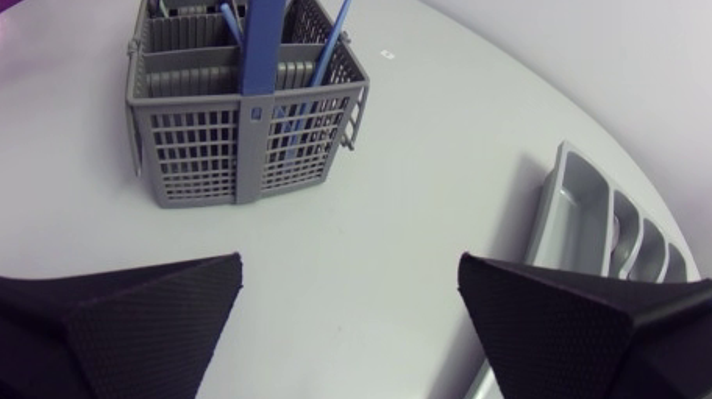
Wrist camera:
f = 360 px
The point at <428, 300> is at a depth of 27.8 cm.
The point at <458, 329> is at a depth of 27.0 cm.
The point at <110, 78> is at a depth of 30.7 cm.
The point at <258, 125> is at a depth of 20.3 cm.
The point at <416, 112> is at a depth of 40.7 cm.
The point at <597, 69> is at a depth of 52.9 cm.
